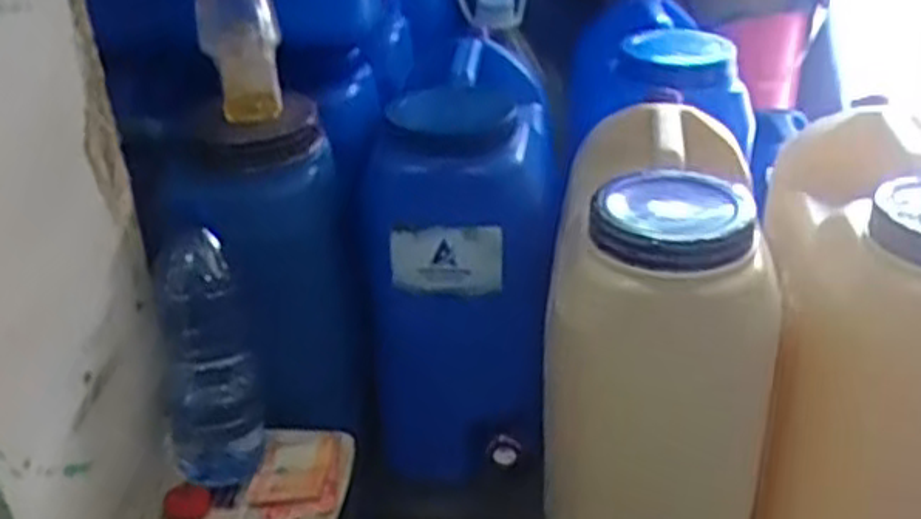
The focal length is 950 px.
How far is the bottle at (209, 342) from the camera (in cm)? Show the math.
Endpoints: (194, 228), (225, 486)
True size ≈ 22.2 cm
Size in the image = sqrt((225 - 194)^2 + (486 - 228)^2) = 260 px
Depth = focal length * true size / size in the image = 950 * 22.2 / 260 = 81.1 cm
